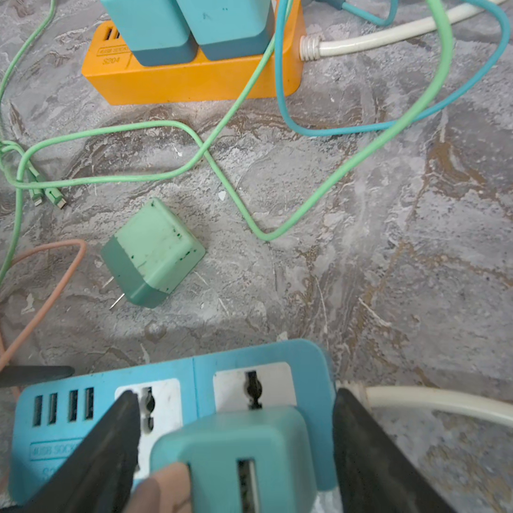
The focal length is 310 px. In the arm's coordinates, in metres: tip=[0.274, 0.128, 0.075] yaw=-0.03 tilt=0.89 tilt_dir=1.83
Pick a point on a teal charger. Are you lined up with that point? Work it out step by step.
Teal charger: at (233, 453)
Where the gripper would land, going straight down: (240, 407)
Error right in the picture ≈ 0.001 m
Error up in the picture ≈ -0.009 m
Picture right, in the arm's axes = (cos(yaw), sin(yaw)) = (cos(-0.03), sin(-0.03)) = (1.000, -0.030)
Picture up, in the arm's axes = (-sin(yaw), cos(yaw)) = (0.030, 1.000)
Move = error right × picture right + error up × picture up = 0.001 × (1.000, -0.030) + (-0.009) × (0.030, 1.000) = (0.001, -0.009) m
New position = tip + move = (0.274, 0.128) + (0.001, -0.009) = (0.275, 0.119) m
Length of the move = √(0.001² + (-0.009)²) = 0.009 m
Lined up (within 0.02 m)? 0.009 < 0.02, so yes
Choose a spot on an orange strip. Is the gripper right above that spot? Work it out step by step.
Orange strip: at (195, 76)
Where the gripper would land, going straight down: (240, 407)
Error right in the picture ≈ -0.043 m
Error up in the picture ≈ 0.174 m
Picture right, in the arm's axes = (cos(yaw), sin(yaw)) = (cos(-0.03), sin(-0.03)) = (1.000, -0.030)
Picture up, in the arm's axes = (-sin(yaw), cos(yaw)) = (0.030, 1.000)
Move = error right × picture right + error up × picture up = -0.043 × (1.000, -0.030) + 0.174 × (0.030, 1.000) = (-0.038, 0.175) m
New position = tip + move = (0.274, 0.128) + (-0.038, 0.175) = (0.236, 0.303) m
Length of the move = √((-0.038)² + 0.175²) = 0.179 m
Lined up (within 0.02 m)? 0.179 ≥ 0.02, so no
